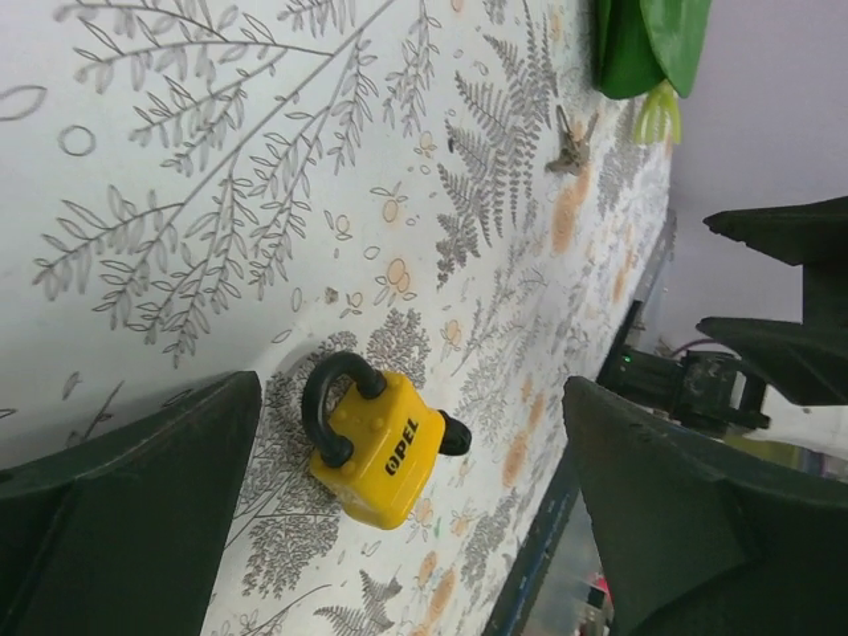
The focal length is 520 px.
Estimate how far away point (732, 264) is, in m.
0.763
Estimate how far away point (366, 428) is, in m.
0.175
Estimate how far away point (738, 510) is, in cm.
6.9
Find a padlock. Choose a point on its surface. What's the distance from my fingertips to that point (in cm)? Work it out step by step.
Where the fingertips would meet: at (408, 385), depth ~ 14.9 cm
Padlock: at (378, 443), depth ~ 17.1 cm
Forward = object depth - fingertip depth = 17.1 - 14.9 = 2.2 cm
Right of the fingertips ~ -1.0 cm
Down from the fingertips ~ 2.2 cm
Total distance = sqrt(forward**2 + right**2 + down**2) = sqrt(2.2**2 + (-1.0)**2 + 2.2**2) = 3.3 cm
